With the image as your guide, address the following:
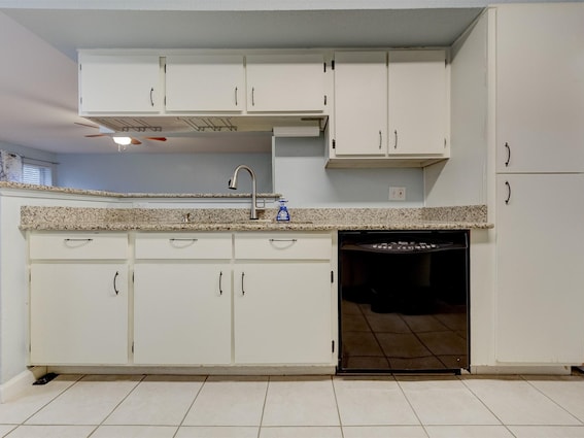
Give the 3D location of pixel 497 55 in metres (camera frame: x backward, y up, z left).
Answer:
(-1.70, 0.87, -1.10)

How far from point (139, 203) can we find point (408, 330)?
1964 mm

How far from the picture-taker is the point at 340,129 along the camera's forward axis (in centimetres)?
203

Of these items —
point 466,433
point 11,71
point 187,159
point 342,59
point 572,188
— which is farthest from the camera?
point 187,159

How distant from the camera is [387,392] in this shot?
64.0 inches

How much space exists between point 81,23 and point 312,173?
161 cm

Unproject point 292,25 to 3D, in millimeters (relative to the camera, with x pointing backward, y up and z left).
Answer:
(-1814, 1089, -1)

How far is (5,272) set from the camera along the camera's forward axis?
1.63 meters

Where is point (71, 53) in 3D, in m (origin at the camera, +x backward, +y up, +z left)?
(-2.10, 1.07, 1.42)

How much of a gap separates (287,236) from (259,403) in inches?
32.3

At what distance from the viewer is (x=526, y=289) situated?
1690mm

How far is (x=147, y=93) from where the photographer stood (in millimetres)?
2027

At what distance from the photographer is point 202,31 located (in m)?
1.87

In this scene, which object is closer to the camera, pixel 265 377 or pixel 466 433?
pixel 466 433

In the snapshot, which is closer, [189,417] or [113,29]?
[189,417]

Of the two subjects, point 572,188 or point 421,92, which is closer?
point 572,188

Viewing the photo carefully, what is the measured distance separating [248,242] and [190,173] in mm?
5559

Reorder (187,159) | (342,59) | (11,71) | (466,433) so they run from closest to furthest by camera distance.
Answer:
(466,433), (342,59), (11,71), (187,159)

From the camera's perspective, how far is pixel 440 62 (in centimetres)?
202

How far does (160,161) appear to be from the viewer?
6.87 m

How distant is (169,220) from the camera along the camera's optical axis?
7.58 feet

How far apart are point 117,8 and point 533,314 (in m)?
2.71

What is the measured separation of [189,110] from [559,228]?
86.9 inches
